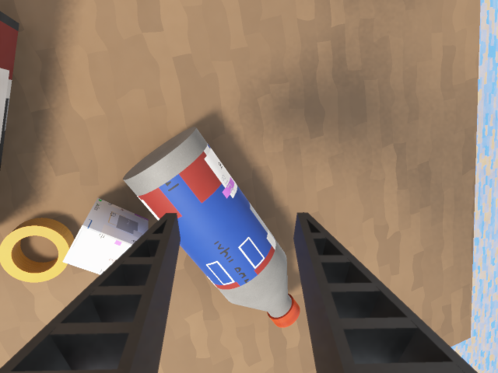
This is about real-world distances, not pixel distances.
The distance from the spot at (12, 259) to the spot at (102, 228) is 0.090 metres.
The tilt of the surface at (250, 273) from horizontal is 1 degree.
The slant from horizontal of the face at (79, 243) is 1 degree.
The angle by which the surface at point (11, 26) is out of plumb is 0 degrees.
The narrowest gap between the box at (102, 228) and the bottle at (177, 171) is 0.013 metres.
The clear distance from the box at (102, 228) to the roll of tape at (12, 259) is 0.010 metres.
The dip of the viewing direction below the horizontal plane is 68 degrees.
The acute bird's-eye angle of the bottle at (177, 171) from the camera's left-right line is 56 degrees.
